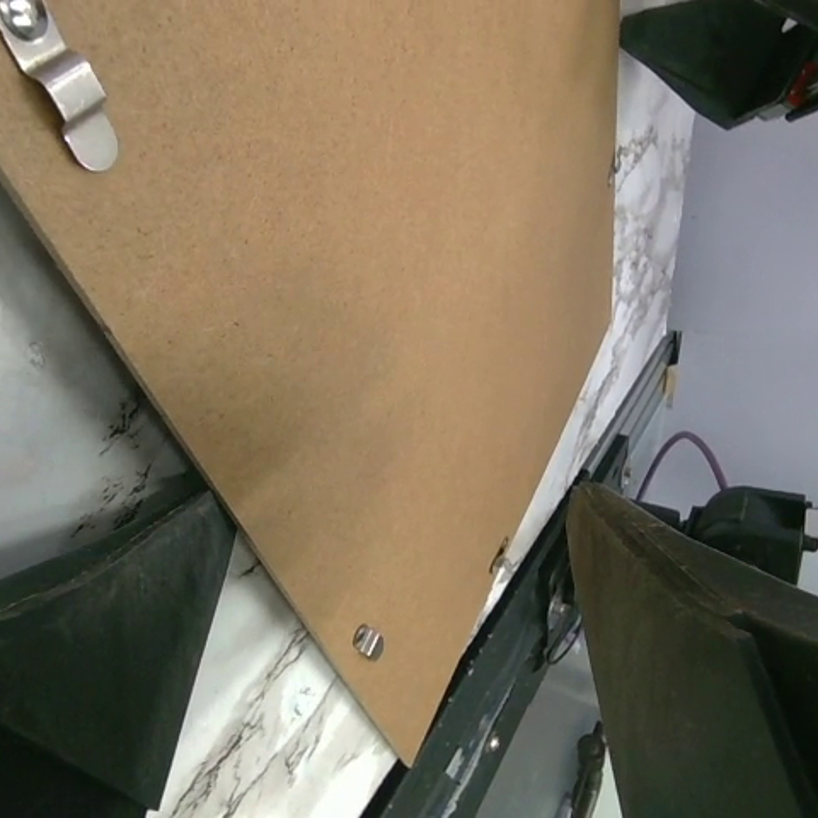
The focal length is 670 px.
Input: I need to line up with the small metal clip at (40, 38). How far sideways?
Output: Left by 4.8 cm.
Input: Which way to the brown backing board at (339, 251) from the tool tip, left or right?
Output: Left.
Input: What's the depth to the brown backing board?
Output: 16.7 cm.
